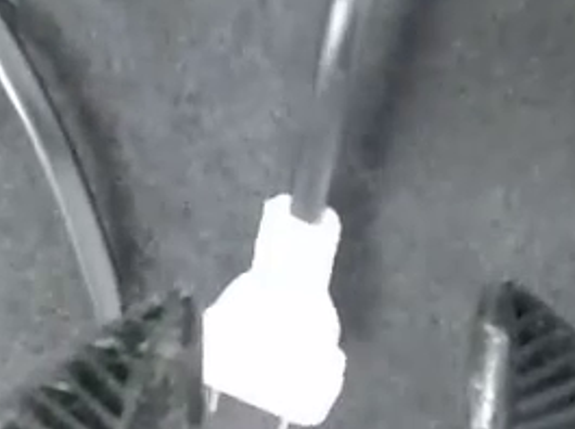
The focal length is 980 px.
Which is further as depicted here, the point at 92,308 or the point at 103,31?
the point at 92,308

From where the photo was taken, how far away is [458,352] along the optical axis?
163 mm

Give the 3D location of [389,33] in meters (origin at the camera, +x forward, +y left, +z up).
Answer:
(0.135, -0.014, 0.025)

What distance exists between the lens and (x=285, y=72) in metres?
0.138

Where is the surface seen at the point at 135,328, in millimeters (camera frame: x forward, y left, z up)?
(118, 18, -14)

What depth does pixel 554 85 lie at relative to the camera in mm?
138

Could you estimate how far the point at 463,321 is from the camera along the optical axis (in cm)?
16.0

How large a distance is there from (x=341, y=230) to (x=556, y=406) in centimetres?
5.5

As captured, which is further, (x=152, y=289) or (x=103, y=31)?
(x=152, y=289)

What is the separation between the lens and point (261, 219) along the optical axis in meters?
0.151

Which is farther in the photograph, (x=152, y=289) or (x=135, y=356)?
(x=152, y=289)

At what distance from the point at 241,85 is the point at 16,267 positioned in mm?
49

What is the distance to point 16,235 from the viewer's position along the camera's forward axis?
0.505ft

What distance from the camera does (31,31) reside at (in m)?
0.136

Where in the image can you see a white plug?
(274, 336)

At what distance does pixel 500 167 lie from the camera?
145 mm
